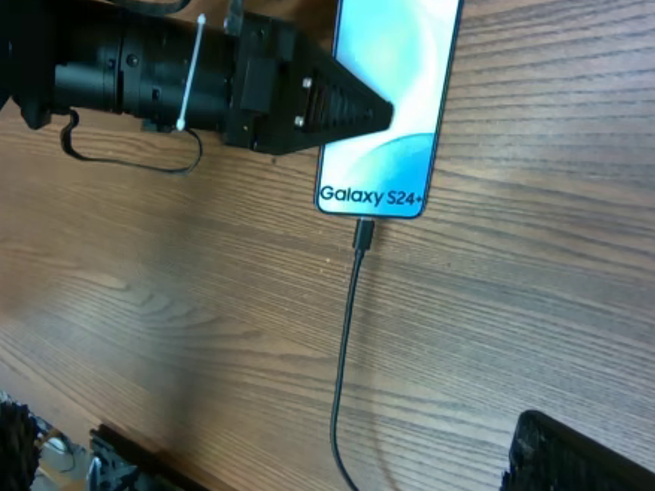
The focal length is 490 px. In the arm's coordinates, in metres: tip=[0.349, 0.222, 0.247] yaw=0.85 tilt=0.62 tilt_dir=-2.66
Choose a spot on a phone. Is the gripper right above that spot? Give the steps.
Phone: at (397, 24)
Where the gripper would land: (506, 239)
Offset right in the picture ≈ -0.074 m
Offset up in the picture ≈ 0.132 m
Picture right, in the arm's axes = (cos(yaw), sin(yaw)) = (cos(0.85), sin(0.85)) = (0.660, 0.751)
Picture up, in the arm's axes = (-sin(yaw), cos(yaw)) = (-0.751, 0.660)
Move = offset right × picture right + offset up × picture up = -0.074 × (0.660, 0.751) + 0.132 × (-0.751, 0.660) = (-0.148, 0.032) m
New position = tip + move = (0.349, 0.222) + (-0.148, 0.032) = (0.201, 0.254) m
Length of the move = √((-0.148)² + 0.032²) = 0.151 m
Lined up (within 0.02 m)? 0.151 ≥ 0.02, so no
